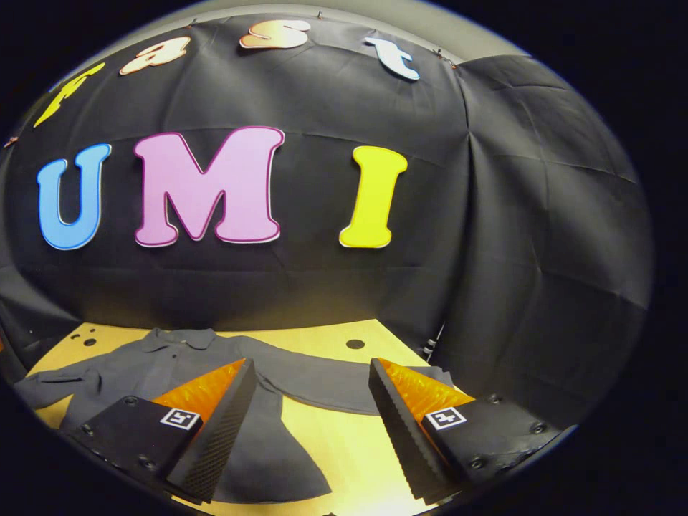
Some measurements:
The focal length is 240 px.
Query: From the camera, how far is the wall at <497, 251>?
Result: Approx. 61.9 centimeters
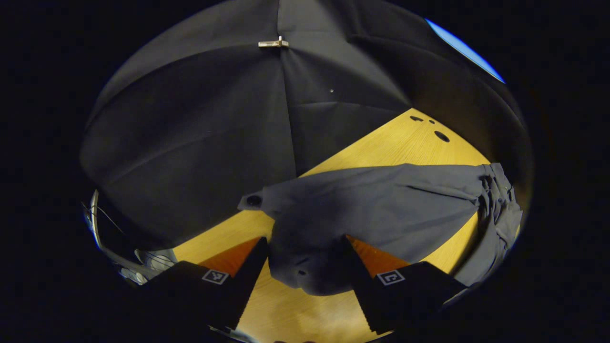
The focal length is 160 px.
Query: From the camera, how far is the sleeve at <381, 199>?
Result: Approx. 16.9 centimeters
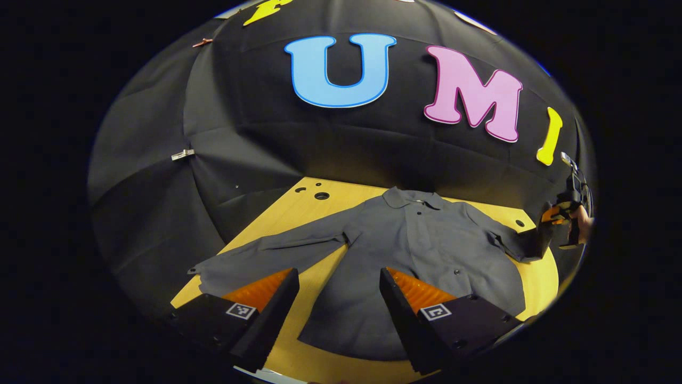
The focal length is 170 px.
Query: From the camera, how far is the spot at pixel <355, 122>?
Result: Approx. 47.3 centimeters
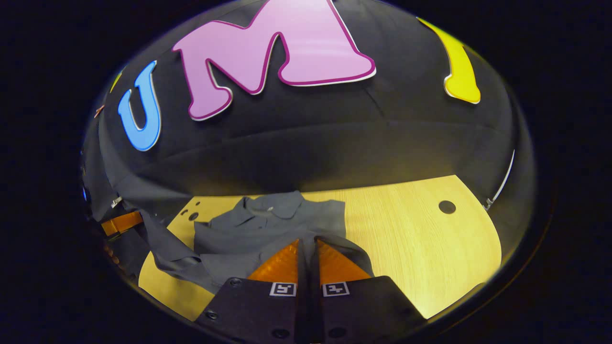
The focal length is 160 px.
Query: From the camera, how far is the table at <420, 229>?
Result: Approx. 25.7 centimeters
